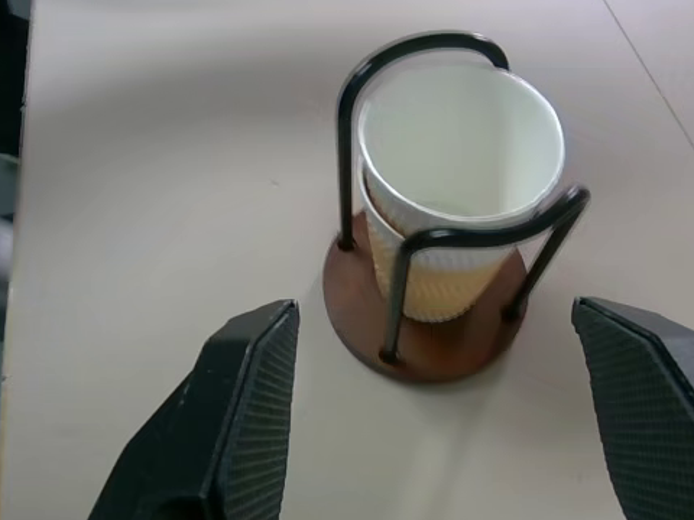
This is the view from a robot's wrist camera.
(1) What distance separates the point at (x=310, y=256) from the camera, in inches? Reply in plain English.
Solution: The point at (x=310, y=256) sits about 12.1 inches away.
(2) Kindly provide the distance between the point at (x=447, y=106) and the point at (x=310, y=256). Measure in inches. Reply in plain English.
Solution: approx 4.7 inches
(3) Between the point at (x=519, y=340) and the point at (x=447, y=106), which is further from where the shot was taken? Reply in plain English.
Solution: The more distant is the point at (x=519, y=340).
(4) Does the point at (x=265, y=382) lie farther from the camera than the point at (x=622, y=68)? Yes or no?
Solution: No
